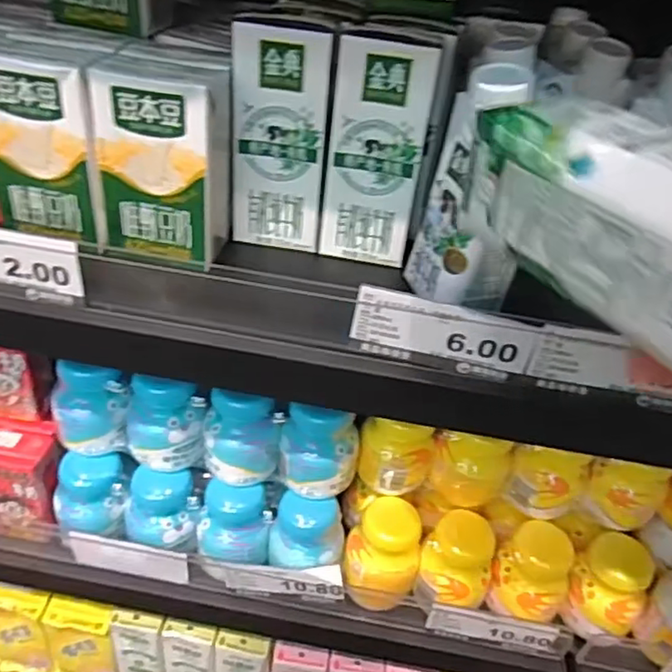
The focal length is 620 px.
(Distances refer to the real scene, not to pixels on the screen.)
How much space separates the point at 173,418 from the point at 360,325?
184 millimetres

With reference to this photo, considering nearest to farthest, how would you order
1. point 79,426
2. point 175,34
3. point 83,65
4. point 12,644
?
point 83,65, point 175,34, point 79,426, point 12,644

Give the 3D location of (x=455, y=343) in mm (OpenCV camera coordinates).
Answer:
(61, 4, 312)

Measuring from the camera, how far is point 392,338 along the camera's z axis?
1.037ft

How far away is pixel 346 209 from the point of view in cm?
38.2

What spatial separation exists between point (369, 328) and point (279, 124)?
0.450 ft

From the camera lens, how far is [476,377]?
1.055 feet

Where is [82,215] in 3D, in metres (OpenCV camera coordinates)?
(-0.149, -0.071, 0.362)

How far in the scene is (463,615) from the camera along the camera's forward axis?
448 mm

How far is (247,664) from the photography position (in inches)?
22.01

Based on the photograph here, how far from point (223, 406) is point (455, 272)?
0.622ft

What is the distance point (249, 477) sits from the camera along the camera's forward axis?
1.475ft

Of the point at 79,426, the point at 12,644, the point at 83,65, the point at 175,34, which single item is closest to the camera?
the point at 83,65

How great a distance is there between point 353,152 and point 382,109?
3.0 centimetres

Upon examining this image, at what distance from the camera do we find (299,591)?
45.9cm

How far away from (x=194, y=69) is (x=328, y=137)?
8.2 centimetres

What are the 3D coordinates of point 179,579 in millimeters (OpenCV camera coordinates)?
(-120, 187, 472)

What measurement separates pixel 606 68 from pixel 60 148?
1.057ft

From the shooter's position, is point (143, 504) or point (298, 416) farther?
point (143, 504)

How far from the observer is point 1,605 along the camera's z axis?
594 millimetres

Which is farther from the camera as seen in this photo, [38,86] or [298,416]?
[298,416]

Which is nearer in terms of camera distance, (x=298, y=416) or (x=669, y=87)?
(x=669, y=87)

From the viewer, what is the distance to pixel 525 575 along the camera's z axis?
1.452 feet
